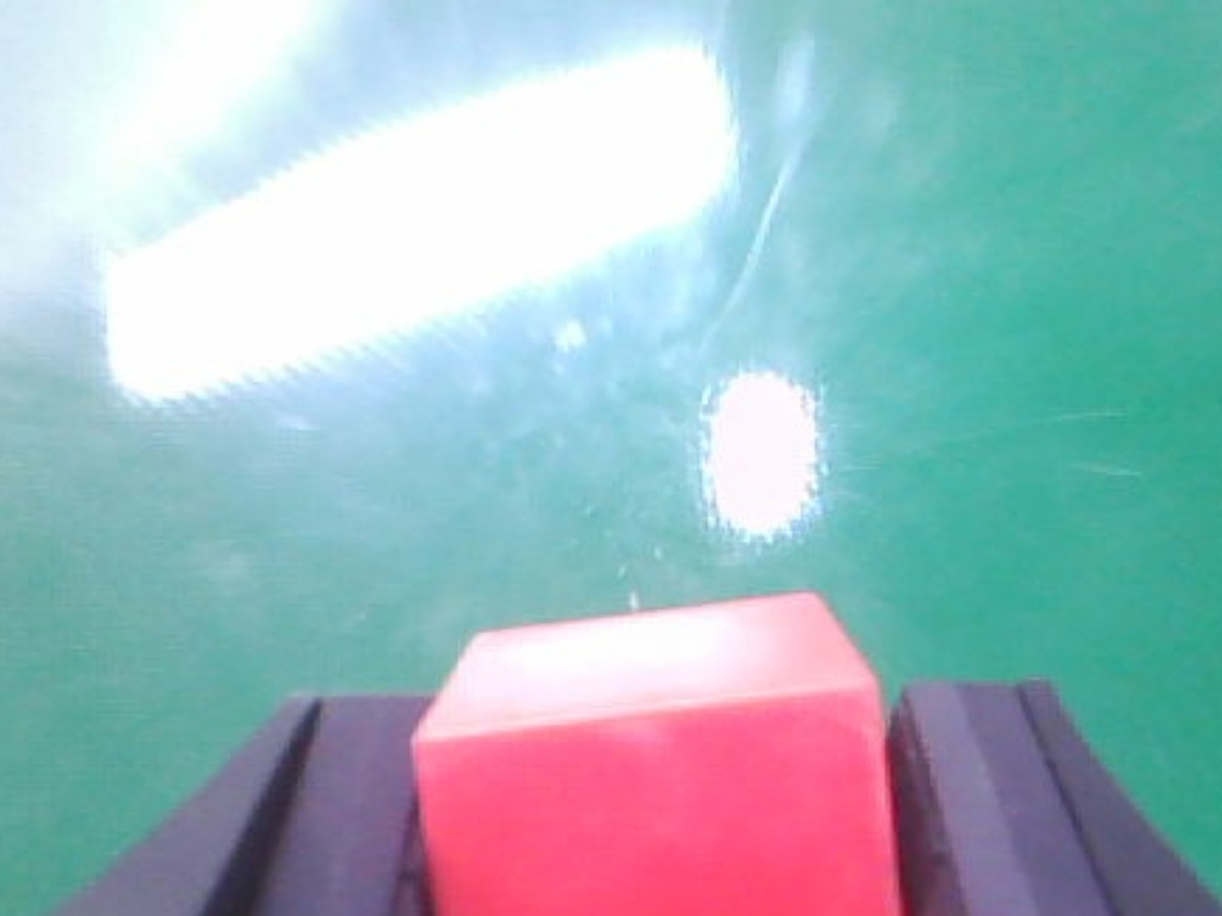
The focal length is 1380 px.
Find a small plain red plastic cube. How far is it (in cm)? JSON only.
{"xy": [655, 790], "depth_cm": 10.2}
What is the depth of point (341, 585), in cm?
36.2
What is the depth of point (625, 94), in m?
0.424
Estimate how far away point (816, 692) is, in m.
0.103
